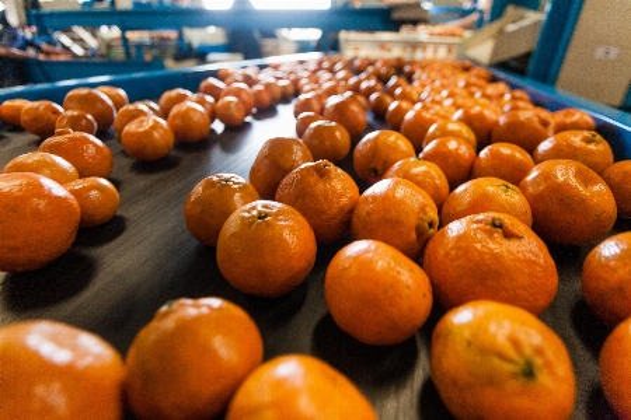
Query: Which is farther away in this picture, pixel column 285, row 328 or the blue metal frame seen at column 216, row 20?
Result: blue metal frame seen at column 216, row 20
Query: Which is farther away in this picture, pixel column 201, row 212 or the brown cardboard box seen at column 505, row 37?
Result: brown cardboard box seen at column 505, row 37
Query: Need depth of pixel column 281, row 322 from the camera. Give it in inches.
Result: 24.8
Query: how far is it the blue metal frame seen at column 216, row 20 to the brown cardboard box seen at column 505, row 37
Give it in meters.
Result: 1.343
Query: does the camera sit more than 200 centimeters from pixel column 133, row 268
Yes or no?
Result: no
